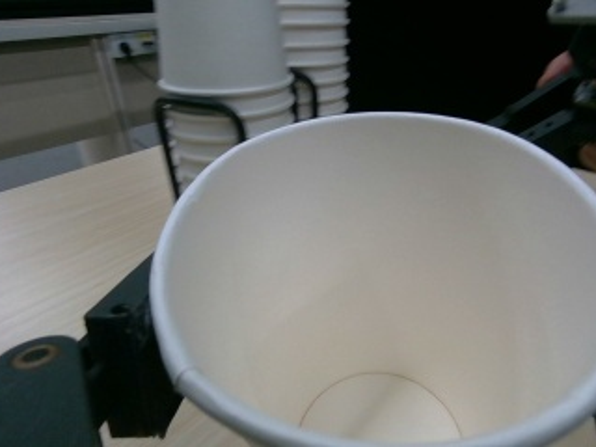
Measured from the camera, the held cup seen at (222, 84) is 9.7 inches away.
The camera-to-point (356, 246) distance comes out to 4.6 inches.
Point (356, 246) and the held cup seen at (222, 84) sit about 6.7 inches from each other.
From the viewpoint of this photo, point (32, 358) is 2.6 inches away.
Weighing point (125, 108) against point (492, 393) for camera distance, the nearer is point (492, 393).
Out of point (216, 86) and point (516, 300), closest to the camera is point (516, 300).
